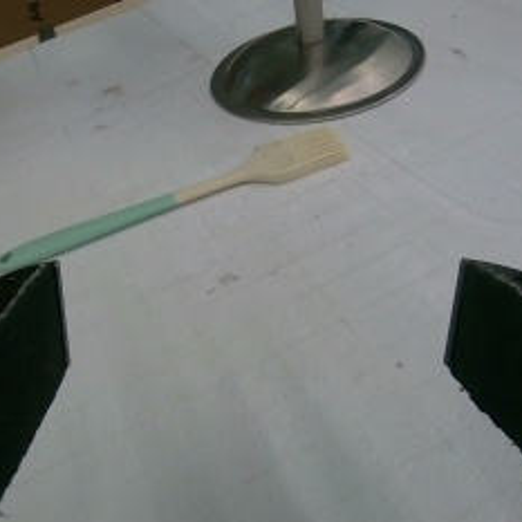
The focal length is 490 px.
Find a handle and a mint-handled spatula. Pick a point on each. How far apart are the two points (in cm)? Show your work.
Handle: at (79, 234), depth ≈ 26.7 cm
Mint-handled spatula: at (287, 160), depth ≈ 26.8 cm
Offset across the image ≈ 12.1 cm
Depth offset = 26.8 - 26.7 = 0.1 cm
Straight-line distance = √(offset across the image² + depth offset²) = √(12.1² + 0.1²) = 12.1 cm
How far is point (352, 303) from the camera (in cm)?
20.2
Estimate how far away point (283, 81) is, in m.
0.330
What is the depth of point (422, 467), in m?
0.154
